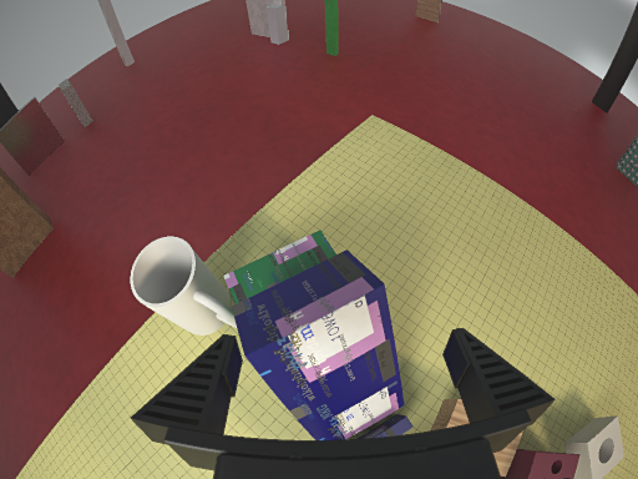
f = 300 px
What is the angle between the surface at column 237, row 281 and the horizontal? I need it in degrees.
0
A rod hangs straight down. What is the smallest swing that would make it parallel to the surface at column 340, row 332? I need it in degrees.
31
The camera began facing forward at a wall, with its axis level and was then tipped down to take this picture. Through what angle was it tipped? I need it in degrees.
60
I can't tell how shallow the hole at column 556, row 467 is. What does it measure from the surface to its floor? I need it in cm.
1
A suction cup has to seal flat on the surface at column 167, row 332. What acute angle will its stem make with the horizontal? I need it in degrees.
90
